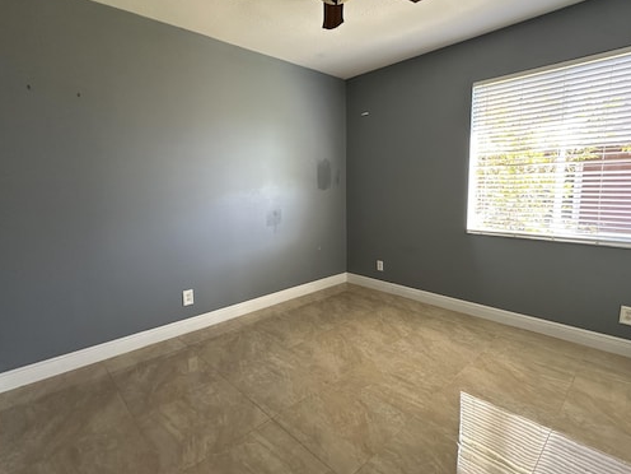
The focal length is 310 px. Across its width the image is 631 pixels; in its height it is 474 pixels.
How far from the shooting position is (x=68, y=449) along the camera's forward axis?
158 centimetres

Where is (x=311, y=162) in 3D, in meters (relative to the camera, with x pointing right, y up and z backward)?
(-0.04, 0.88, -3.61)

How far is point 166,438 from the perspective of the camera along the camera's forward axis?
1.62 metres

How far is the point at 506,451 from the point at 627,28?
275 centimetres

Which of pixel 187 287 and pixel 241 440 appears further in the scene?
pixel 187 287

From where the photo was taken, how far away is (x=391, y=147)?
3.48 m

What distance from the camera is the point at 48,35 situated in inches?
78.8

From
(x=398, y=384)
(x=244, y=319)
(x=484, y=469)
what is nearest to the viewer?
(x=484, y=469)

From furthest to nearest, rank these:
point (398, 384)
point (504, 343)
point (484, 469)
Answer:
1. point (504, 343)
2. point (398, 384)
3. point (484, 469)

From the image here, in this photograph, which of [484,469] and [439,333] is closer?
[484,469]

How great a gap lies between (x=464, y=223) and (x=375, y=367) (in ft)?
5.48

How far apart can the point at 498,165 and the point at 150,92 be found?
2986mm

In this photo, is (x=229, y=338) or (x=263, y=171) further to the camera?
(x=263, y=171)

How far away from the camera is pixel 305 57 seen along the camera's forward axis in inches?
124

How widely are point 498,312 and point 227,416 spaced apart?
245 cm

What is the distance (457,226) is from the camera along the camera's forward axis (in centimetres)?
306

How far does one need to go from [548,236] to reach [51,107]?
12.3 feet

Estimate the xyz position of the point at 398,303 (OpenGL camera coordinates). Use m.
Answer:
(0.91, -0.72, -3.38)

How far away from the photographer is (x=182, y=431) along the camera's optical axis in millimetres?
1673

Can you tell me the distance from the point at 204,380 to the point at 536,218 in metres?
2.86

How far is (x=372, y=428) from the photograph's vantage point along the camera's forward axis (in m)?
1.66

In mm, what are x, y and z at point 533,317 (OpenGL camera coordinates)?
(1882, -692, -2652)

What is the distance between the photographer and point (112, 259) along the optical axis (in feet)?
7.76
